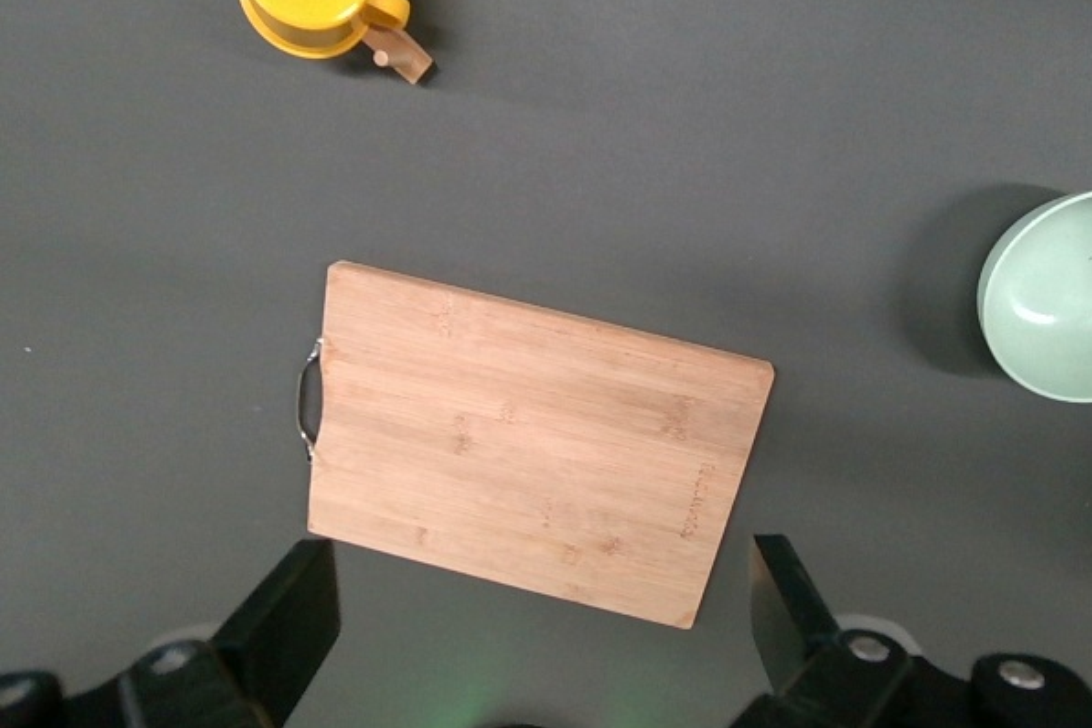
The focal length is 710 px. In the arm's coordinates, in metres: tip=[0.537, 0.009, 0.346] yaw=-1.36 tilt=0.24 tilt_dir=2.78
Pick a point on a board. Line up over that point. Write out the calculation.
Board: at (531, 445)
Going straight down, the gripper lands at: (639, 261)
Offset right in the picture ≈ -0.081 m
Offset up in the picture ≈ -0.141 m
Picture right, in the arm's axes = (cos(yaw), sin(yaw)) = (cos(-1.36), sin(-1.36)) = (0.209, -0.978)
Picture up, in the arm's axes = (-sin(yaw), cos(yaw)) = (0.978, 0.209)
Move = offset right × picture right + offset up × picture up = -0.081 × (0.209, -0.978) + (-0.141) × (0.978, 0.209) = (-0.155, 0.050) m
Goal = tip + move = (0.537, 0.009) + (-0.155, 0.050) = (0.382, 0.059) m
Length of the move = √((-0.155)² + 0.050²) = 0.163 m
Lined up to begin with (within 0.02 m)? 0.163 ≥ 0.02, so no
